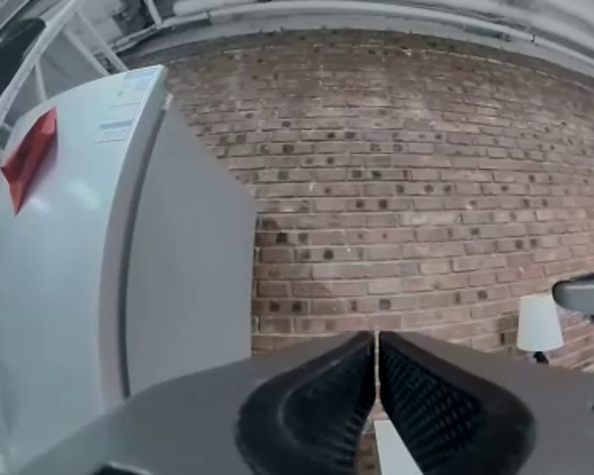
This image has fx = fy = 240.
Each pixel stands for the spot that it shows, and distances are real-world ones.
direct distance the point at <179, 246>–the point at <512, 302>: 103 cm.
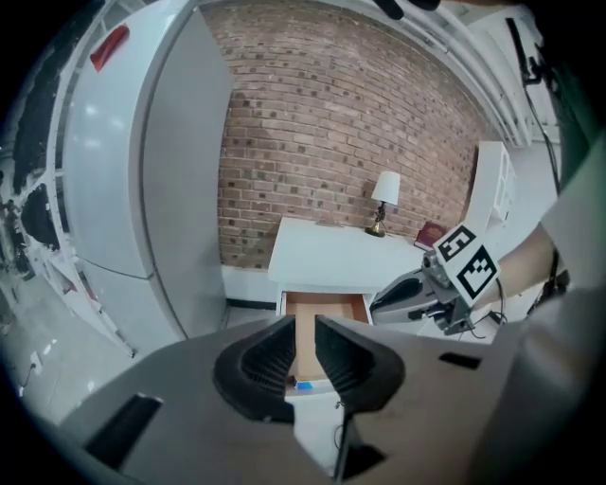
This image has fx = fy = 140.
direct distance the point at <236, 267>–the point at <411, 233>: 139 cm.
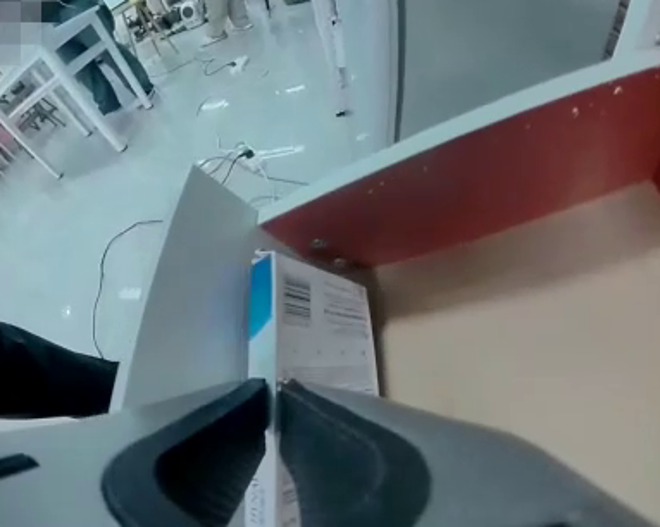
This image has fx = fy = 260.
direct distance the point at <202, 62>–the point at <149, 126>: 94 cm.
